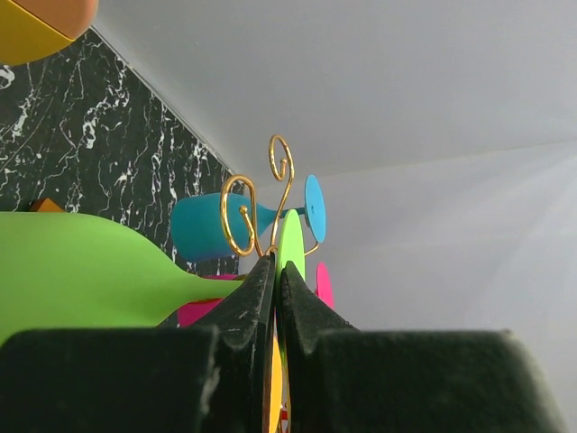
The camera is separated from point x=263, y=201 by 110.0 centimetres.
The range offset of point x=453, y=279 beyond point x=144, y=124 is 14.2 centimetres.
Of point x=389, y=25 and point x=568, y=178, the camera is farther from point x=568, y=178.
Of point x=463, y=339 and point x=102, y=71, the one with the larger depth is point x=102, y=71.
